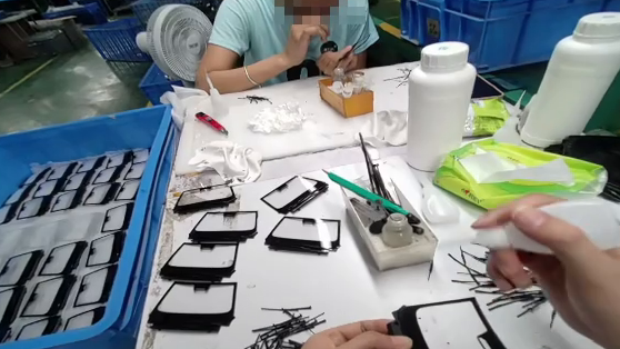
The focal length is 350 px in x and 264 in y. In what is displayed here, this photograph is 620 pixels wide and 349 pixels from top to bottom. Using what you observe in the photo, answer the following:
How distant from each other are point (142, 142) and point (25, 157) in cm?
27.9

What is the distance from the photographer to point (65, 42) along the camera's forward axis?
15.215 feet

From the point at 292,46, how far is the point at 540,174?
591 mm

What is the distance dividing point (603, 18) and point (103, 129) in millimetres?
946

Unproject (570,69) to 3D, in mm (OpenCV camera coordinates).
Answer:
(283, -149, 392)

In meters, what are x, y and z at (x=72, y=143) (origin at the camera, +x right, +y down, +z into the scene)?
(-0.587, -0.098, 0.897)

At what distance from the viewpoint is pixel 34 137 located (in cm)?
86.0

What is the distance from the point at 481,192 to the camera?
0.38m

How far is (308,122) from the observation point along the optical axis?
0.65m

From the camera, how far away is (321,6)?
3.115 feet

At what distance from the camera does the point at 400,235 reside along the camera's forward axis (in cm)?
32.6

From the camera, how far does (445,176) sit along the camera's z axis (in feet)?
1.36

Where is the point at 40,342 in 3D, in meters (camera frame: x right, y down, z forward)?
(-0.277, 0.229, 0.349)

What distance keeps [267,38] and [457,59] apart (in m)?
0.66

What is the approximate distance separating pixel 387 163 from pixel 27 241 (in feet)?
2.21

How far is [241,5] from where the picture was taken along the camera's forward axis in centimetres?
86.2

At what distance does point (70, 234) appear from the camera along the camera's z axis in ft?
2.12

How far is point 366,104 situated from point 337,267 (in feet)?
1.34
